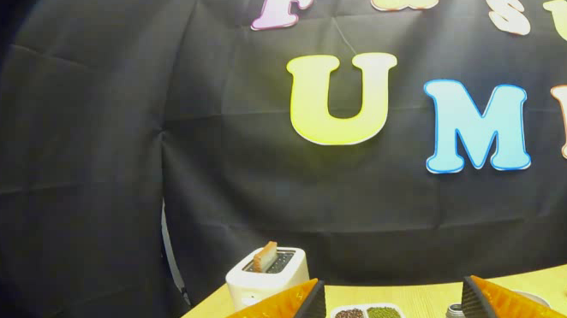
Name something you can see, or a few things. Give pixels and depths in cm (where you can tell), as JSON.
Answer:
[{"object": "white toaster", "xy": [266, 275], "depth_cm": 45.9}, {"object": "cup", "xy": [532, 298]}]

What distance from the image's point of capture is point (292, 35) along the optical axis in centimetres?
84.8

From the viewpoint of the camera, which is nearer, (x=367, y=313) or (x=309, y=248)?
(x=367, y=313)

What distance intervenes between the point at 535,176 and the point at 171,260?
124.1cm

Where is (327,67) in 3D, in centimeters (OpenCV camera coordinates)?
(11.2, -31.2, 78.8)

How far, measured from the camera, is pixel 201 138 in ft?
2.856

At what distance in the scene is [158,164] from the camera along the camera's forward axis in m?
0.892

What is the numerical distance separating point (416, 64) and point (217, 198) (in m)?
0.751

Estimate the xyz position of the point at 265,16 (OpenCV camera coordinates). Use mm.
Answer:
(-114, -572, 896)

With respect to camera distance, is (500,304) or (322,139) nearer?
(500,304)

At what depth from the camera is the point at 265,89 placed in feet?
2.730

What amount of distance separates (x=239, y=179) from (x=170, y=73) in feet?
1.764

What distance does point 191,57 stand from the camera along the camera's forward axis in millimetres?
936

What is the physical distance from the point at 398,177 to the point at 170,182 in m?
0.719

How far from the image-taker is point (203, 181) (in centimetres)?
85.6

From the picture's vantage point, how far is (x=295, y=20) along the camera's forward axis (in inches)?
33.89

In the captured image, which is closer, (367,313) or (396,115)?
(367,313)

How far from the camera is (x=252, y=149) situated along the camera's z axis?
32.19 inches
